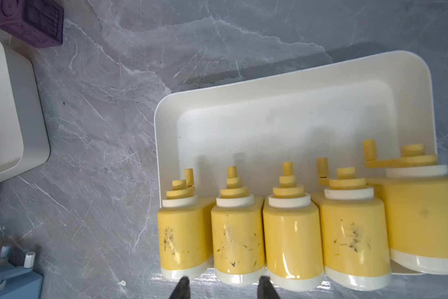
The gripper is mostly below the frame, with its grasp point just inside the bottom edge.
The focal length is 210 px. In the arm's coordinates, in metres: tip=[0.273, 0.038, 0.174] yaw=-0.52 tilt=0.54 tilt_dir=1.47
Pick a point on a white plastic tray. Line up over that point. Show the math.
White plastic tray: at (299, 116)
Where the gripper would land: (248, 238)
Gap right in the picture ≈ 0.049 m
Gap up in the picture ≈ 0.113 m
Picture right, in the arm's axes = (cos(yaw), sin(yaw)) = (cos(-0.52), sin(-0.52)) = (0.868, -0.497)
Picture up, in the arm's axes = (-sin(yaw), cos(yaw)) = (0.497, 0.868)
Move = gap right × picture right + gap up × picture up = 0.049 × (0.868, -0.497) + 0.113 × (0.497, 0.868) = (0.099, 0.074) m
Goal = tip + move = (0.273, 0.038) + (0.099, 0.074) = (0.372, 0.112) m
Distance to move = √(0.099² + 0.074²) = 0.124 m
Already lined up (within 0.02 m)? 0.124 ≥ 0.02, so no
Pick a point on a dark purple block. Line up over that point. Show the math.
Dark purple block: at (27, 14)
Where the gripper would land: (248, 238)
Gap right in the picture ≈ -0.315 m
Gap up in the picture ≈ 0.255 m
Picture right, in the arm's axes = (cos(yaw), sin(yaw)) = (cos(-0.52), sin(-0.52)) = (0.868, -0.497)
Picture up, in the arm's axes = (-sin(yaw), cos(yaw)) = (0.497, 0.868)
Move = gap right × picture right + gap up × picture up = -0.315 × (0.868, -0.497) + 0.255 × (0.497, 0.868) = (-0.147, 0.378) m
Goal = tip + move = (0.273, 0.038) + (-0.147, 0.378) = (0.126, 0.416) m
Distance to move = √((-0.147)² + 0.378²) = 0.406 m
Already lined up (within 0.02 m)? 0.406 ≥ 0.02, so no
